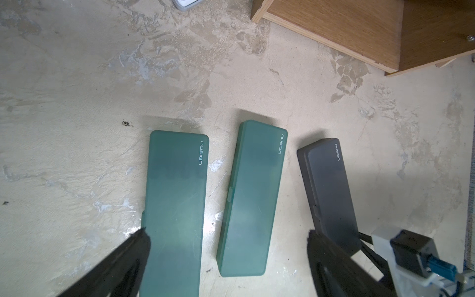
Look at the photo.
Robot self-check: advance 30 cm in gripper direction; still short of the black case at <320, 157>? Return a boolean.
false

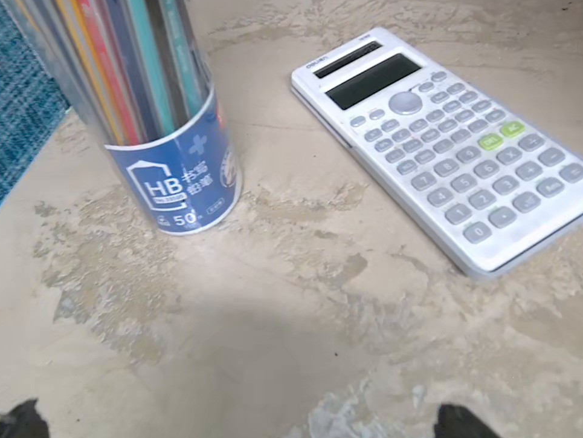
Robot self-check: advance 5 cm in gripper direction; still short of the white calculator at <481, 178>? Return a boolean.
true

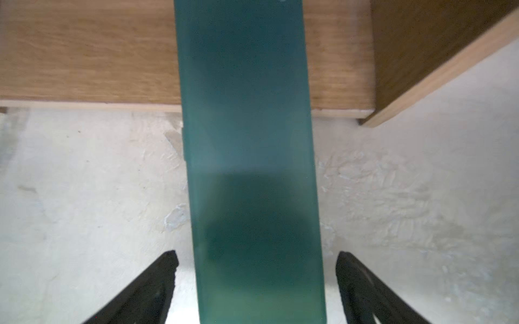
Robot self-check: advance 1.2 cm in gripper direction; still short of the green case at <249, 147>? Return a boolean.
true

